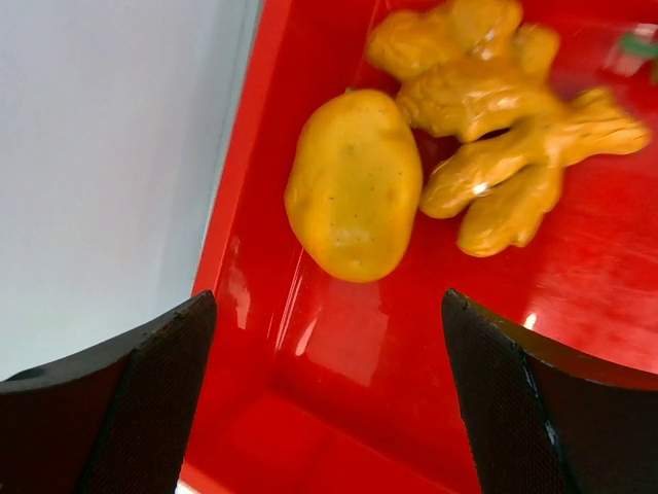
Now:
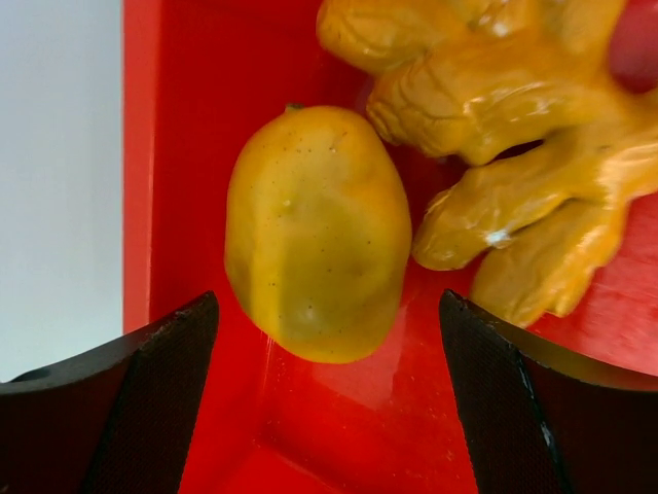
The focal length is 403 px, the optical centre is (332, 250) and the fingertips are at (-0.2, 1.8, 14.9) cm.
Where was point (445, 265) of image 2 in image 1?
[443, 211]
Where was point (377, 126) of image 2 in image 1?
[403, 112]
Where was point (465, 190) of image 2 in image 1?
[459, 158]
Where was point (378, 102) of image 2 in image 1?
[405, 96]
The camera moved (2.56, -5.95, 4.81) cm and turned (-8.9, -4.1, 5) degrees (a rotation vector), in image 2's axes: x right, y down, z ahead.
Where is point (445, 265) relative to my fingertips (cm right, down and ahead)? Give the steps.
Match in image 1: (443, 211)
Lens distortion: small
Corrected for the turn = (443, 211) rotated by (8.9, 4.1, -5) degrees = (472, 133)
Shift in y = 133 − 265 = -132 px
Pixels from centre = 133 − 250 = -117 px
Depth = (focal length × move down − pixels from centre × move ahead) ÷ shift = (403 × (-5.95) − (-117) × 4.81) ÷ (-132) = (-2397.85 − (-562.77)) ÷ (-132) = -1835.08 ÷ (-132) = 13.9 cm
Right of the camera = (x − centre x) × depth ÷ focal length = (445 − 332) × 13.9 ÷ 403 = 3.9 cm
Down from the camera = (y − centre y) × depth ÷ focal length = (265 − 250) × 13.9 ÷ 403 = 0.5 cm
Offset = (right, down, depth) − fingertips = (3.9, 0.5, 13.9) − (-0.2, 1.8, 14.9) = (4.1, -1.3, -1.0) cm
Would the fingertips close on that exact spot? maybe
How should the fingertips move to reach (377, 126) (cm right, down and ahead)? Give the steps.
Match in image 1: (403, 112)
Lens distortion: small
Corrected for the turn = (403, 112) rotated by (8.9, 4.1, -5) degrees = (423, 27)
Shift in y = 27 − 126 = -99 px
Pixels from centre = 27 − 250 = -223 px
Depth = (focal length × move down − pixels from centre × move ahead) ÷ shift = (403 × (-5.95) − (-223) × 4.81) ÷ (-99) = (-2397.85 − (-1072.63)) ÷ (-99) = -1325.22 ÷ (-99) = 13.4 cm
Right of the camera = (x − centre x) × depth ÷ focal length = (377 − 332) × 13.4 ÷ 403 = 1.5 cm
Down from the camera = (y − centre y) × depth ÷ focal length = (126 − 250) × 13.4 ÷ 403 = -4.1 cm
Offset = (right, down, depth) − fingertips = (1.5, -4.1, 13.4) − (-0.2, 1.8, 14.9) = (1.7, -5.9, -1.5) cm
Would the fingertips close on that exact spot? no
